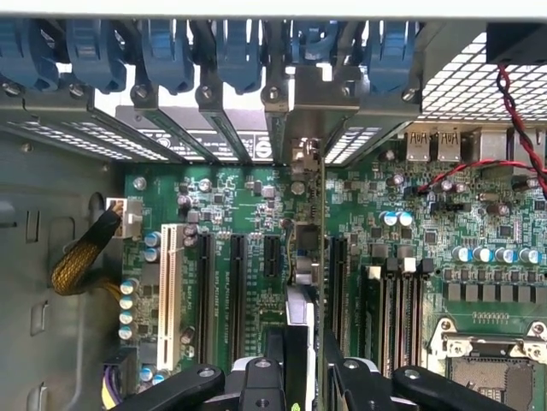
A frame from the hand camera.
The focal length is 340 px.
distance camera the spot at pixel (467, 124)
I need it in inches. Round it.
7 in, roughly.
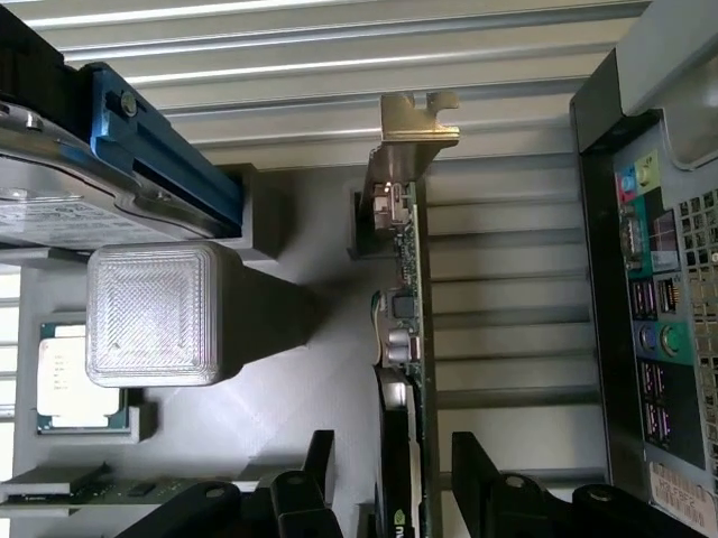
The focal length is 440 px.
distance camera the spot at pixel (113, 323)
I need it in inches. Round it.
3 in, roughly.
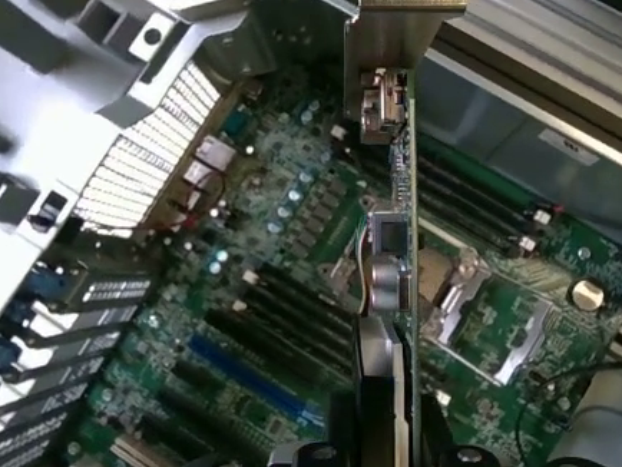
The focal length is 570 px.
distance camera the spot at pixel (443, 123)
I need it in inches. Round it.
14 in, roughly.
